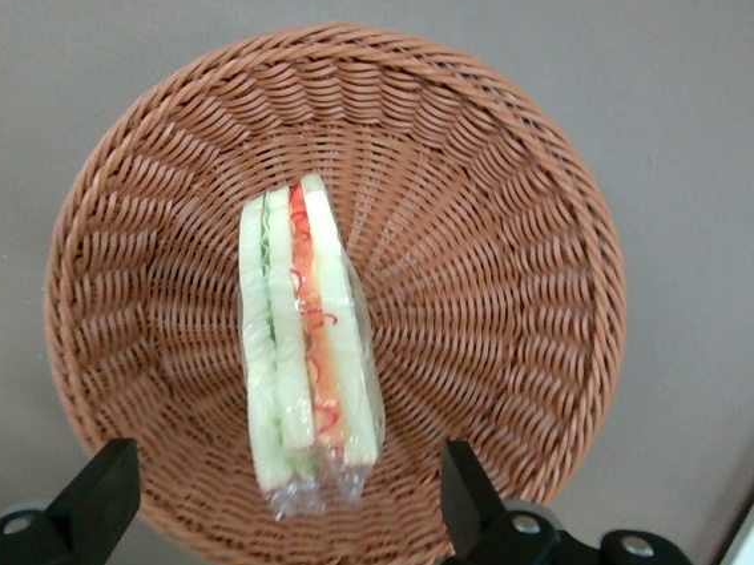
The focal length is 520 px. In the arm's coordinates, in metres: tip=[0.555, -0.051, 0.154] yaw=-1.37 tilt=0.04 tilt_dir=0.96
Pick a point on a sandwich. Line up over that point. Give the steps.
Sandwich: pixel (306, 344)
Where the gripper would land: (302, 405)
Offset right in the picture ≈ 0.001 m
Offset up in the picture ≈ 0.019 m
Picture right, in the arm's axes = (cos(yaw), sin(yaw)) = (cos(-1.37), sin(-1.37)) = (0.199, -0.980)
Picture up, in the arm's axes = (-sin(yaw), cos(yaw)) = (0.980, 0.199)
Move = offset right × picture right + offset up × picture up = 0.001 × (0.199, -0.980) + 0.019 × (0.980, 0.199) = (0.019, 0.003) m
Target = tip + move = (0.555, -0.051) + (0.019, 0.003) = (0.574, -0.048) m
Distance to move = √(0.019² + 0.003²) = 0.019 m
Lined up already (within 0.02 m)? 0.019 < 0.02, so yes
